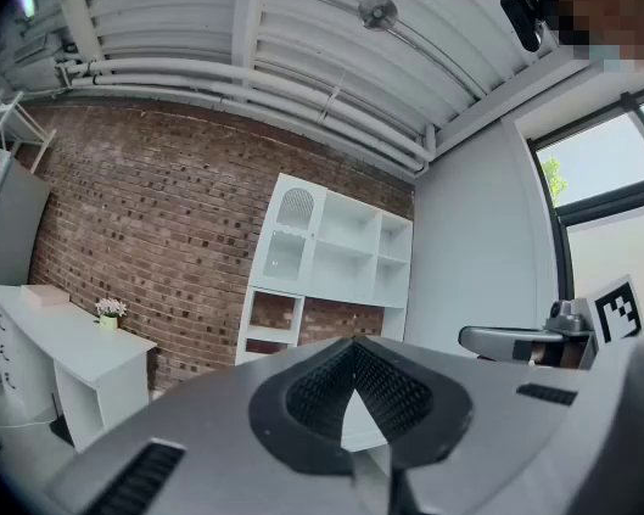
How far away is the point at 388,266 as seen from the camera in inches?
51.67

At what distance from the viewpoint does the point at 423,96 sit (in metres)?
0.998

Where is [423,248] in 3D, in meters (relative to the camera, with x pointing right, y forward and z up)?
(0.892, 1.470, 0.065)

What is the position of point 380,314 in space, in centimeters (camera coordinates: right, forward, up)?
(46.2, 140.9, -47.1)

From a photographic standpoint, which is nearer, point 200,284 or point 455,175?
point 200,284

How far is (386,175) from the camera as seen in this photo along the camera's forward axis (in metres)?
1.576

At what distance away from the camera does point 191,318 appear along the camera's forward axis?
1033 millimetres

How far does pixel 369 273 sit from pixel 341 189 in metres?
0.738

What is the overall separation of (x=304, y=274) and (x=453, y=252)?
1109mm

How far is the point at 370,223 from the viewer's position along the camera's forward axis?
1.223 metres

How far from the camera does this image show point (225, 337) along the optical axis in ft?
3.556

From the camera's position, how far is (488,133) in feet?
2.929

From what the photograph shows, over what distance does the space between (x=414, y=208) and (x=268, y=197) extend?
4.496 feet

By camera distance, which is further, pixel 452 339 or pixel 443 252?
pixel 443 252

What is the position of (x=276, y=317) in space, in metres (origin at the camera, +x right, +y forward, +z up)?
(-0.299, 1.192, -0.394)

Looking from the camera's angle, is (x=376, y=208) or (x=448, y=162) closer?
(x=376, y=208)

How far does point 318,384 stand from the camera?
0.252 feet

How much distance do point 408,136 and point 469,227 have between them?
3.462 feet

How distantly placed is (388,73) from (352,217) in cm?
115.8

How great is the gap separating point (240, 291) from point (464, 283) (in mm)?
1513

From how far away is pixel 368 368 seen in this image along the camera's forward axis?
9.1cm
